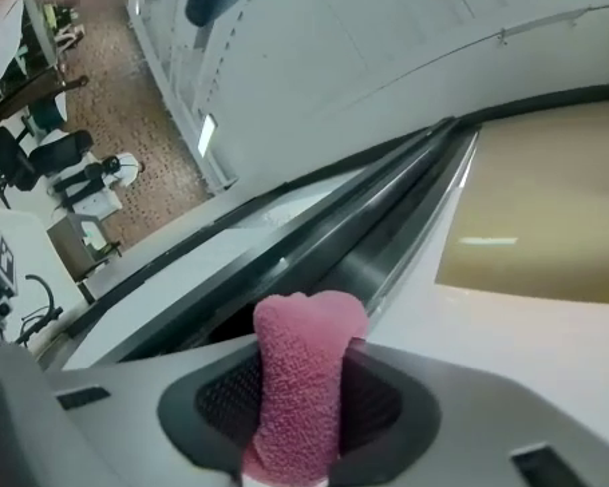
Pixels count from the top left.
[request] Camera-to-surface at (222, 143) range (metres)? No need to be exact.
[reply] 2.9
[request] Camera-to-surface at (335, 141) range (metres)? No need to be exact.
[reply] 1.4
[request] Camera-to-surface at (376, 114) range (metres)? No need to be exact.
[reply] 1.1
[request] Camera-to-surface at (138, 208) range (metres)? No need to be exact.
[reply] 2.9
